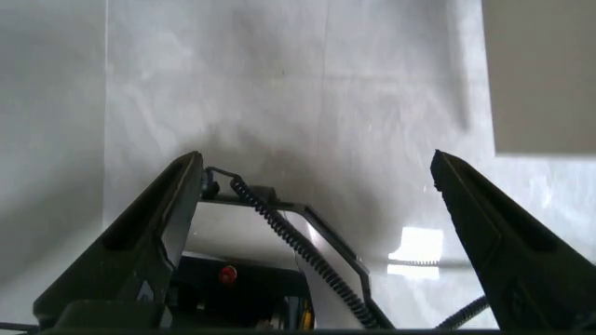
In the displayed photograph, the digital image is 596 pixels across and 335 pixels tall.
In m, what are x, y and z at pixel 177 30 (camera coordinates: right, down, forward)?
(-0.301, -0.349, 0.763)

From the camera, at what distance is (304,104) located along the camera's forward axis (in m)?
0.722

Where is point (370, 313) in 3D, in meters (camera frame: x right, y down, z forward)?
(0.103, 0.202, 0.416)

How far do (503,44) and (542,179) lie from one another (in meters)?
0.350

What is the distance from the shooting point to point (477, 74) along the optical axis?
65.2 cm

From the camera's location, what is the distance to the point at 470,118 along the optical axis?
0.659 metres

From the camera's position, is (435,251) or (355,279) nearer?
(355,279)

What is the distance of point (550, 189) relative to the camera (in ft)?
2.092

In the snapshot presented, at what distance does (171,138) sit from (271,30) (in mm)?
369

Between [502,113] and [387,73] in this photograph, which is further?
[387,73]

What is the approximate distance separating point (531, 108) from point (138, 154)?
838 mm

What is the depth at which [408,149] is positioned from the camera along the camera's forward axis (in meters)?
0.685

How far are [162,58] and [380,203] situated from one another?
0.653m

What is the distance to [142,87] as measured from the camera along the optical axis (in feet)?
2.563

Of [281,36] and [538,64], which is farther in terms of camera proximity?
[281,36]

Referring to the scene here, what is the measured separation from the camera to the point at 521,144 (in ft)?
1.419

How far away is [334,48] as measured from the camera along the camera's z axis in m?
0.706

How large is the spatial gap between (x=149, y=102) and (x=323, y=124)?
454mm

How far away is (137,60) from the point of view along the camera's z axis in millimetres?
780

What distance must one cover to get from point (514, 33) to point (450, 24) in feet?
0.846

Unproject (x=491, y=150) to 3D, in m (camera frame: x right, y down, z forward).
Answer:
(0.425, -0.038, 0.652)
